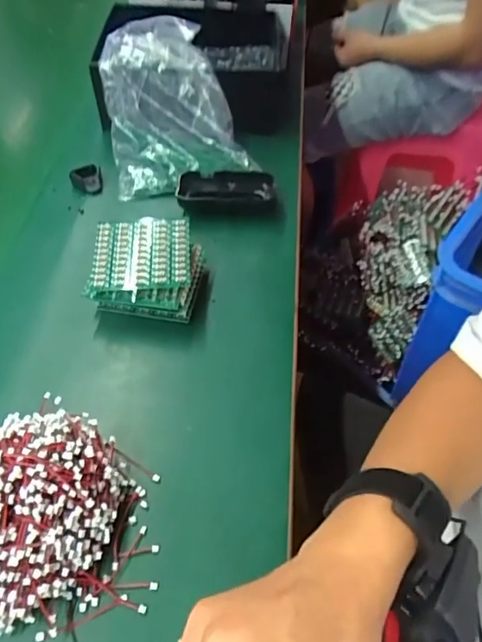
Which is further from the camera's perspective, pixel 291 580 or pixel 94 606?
pixel 94 606

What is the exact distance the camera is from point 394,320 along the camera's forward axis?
839 millimetres

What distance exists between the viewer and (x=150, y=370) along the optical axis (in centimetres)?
43.3

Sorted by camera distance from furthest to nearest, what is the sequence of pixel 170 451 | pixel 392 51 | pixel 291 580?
pixel 392 51 > pixel 170 451 > pixel 291 580

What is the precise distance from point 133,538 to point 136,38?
1.785ft

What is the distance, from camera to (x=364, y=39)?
3.756 ft

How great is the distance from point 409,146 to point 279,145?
0.737m

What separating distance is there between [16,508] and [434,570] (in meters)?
0.247

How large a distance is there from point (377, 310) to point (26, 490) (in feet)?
2.432

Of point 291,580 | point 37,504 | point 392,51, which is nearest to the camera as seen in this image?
point 291,580

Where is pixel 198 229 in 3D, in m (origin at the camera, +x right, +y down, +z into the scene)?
(-0.047, -0.100, 0.540)

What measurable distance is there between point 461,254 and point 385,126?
2.079 feet

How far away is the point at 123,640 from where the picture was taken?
314 millimetres

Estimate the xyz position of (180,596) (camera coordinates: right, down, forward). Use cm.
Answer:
(-4.0, 18.4, 33.0)

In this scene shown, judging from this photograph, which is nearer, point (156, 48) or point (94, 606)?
point (94, 606)

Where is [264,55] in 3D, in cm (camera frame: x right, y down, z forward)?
(3.2, -35.7, 66.5)

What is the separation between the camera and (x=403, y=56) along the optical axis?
4.109 ft

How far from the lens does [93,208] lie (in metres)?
0.560

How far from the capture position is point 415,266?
0.884 m

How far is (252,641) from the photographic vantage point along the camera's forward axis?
19.1cm

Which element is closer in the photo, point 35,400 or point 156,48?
point 35,400

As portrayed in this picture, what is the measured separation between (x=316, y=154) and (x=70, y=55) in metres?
0.566

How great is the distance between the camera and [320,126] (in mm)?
1052
